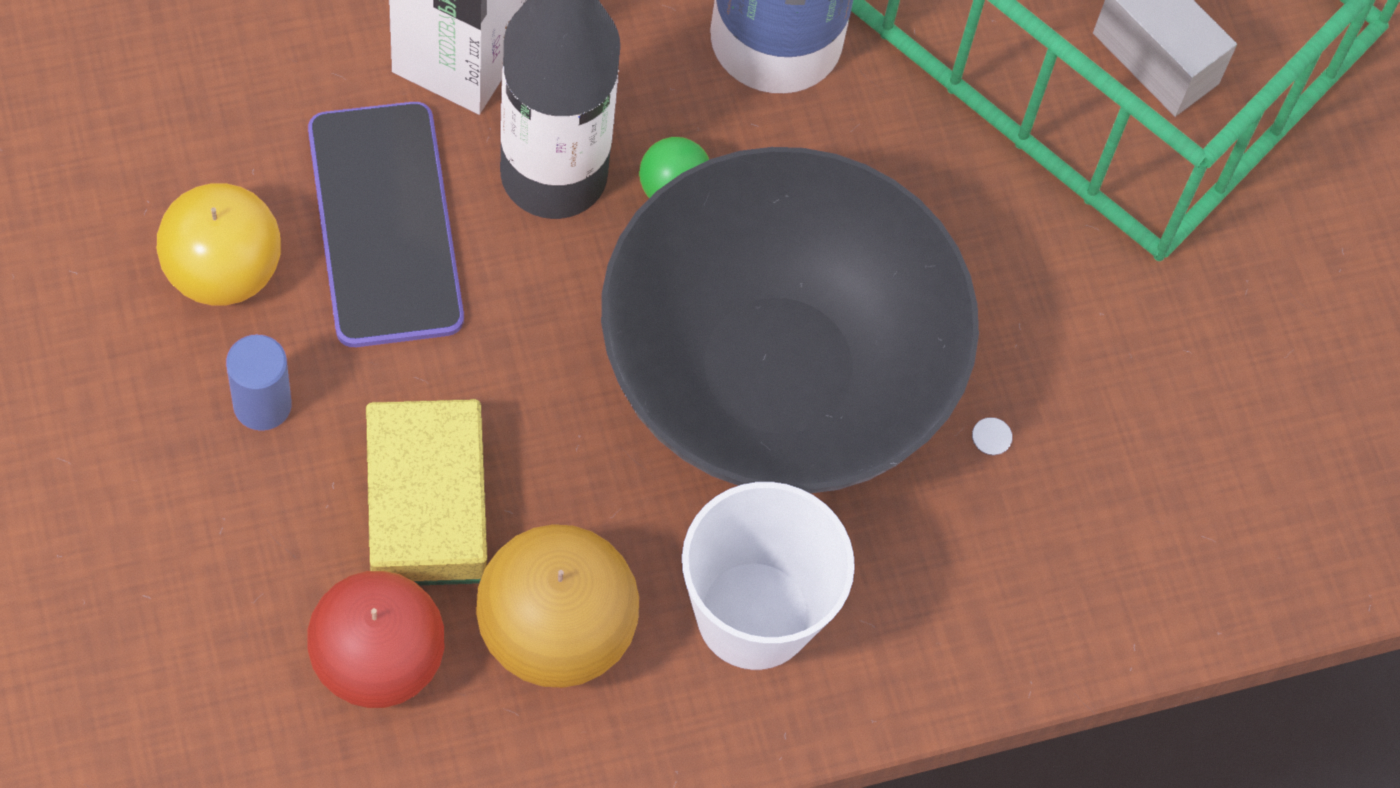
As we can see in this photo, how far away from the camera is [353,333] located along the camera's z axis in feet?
5.359

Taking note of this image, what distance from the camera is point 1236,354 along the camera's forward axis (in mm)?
1676

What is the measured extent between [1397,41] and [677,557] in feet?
1.748

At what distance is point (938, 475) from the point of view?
163.4cm

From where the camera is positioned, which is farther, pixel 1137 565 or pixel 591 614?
pixel 1137 565

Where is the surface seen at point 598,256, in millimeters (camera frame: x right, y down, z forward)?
(-56, -75, 1672)

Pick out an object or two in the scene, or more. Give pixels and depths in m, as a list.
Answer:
- block (1167,47): 1.700 m
- cup (765,572): 1.599 m

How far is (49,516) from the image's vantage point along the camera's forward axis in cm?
158.7

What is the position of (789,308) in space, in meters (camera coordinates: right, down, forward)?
(0.049, -0.047, 1.663)

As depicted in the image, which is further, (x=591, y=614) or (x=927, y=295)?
(x=927, y=295)

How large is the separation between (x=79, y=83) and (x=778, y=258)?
0.400 m

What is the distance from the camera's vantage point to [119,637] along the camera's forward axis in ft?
5.129

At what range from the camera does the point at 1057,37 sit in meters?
1.615

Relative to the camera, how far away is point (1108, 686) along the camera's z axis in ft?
5.223

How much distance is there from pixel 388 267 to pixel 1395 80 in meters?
0.590

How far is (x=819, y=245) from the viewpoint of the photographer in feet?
5.459

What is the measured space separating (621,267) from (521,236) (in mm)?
89

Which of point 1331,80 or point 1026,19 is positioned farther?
point 1331,80
